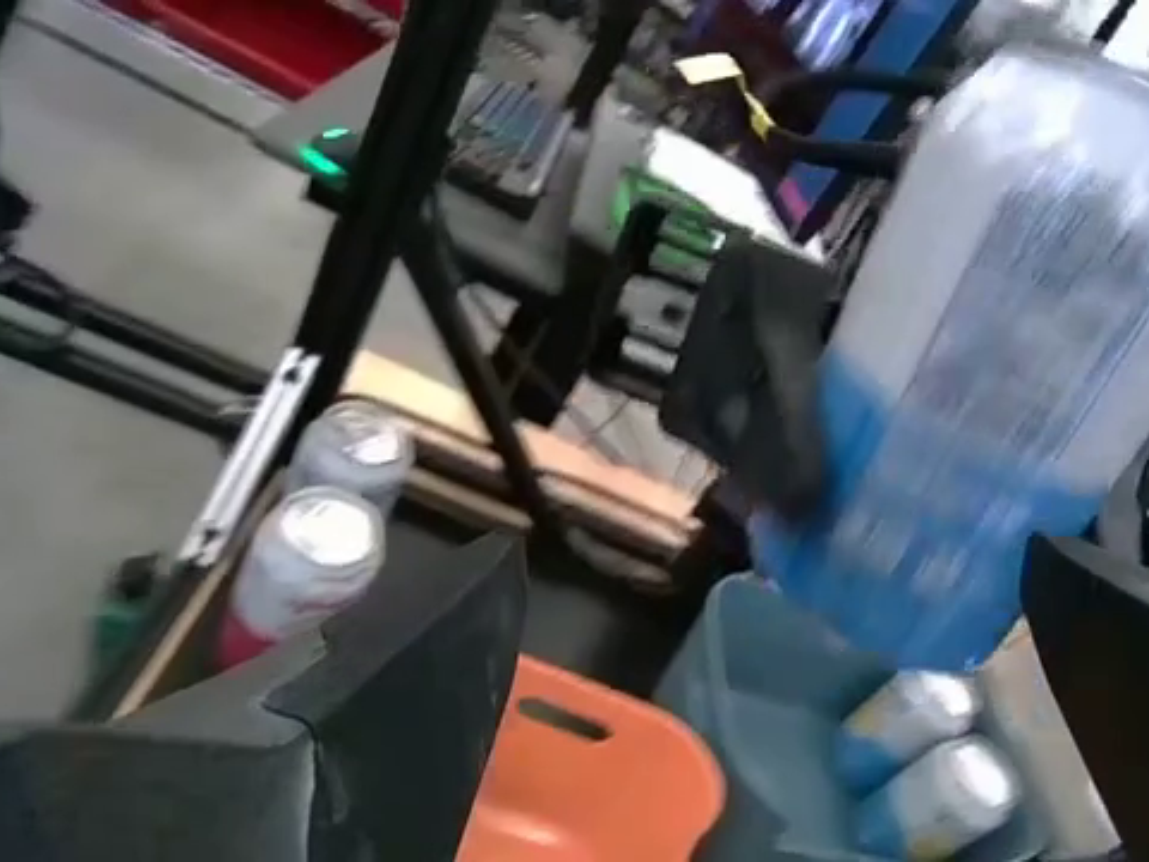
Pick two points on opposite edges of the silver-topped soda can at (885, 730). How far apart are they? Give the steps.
True size ≈ 13.1 cm
Edge pixels: (836, 760), (969, 680)
Size in the image = √((969 − 836)² + (760 − 680)²) = 155 px
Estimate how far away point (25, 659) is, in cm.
113.5
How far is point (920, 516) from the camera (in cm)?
15.0
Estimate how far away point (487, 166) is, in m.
0.935
